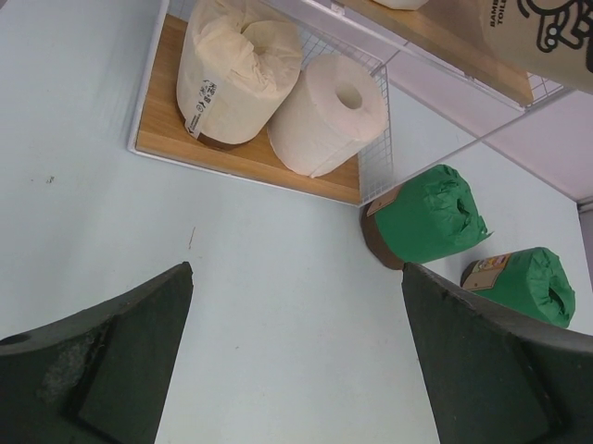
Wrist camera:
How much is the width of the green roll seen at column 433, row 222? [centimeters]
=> 12.5 centimeters
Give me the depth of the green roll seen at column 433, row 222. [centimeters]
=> 41.8 centimeters
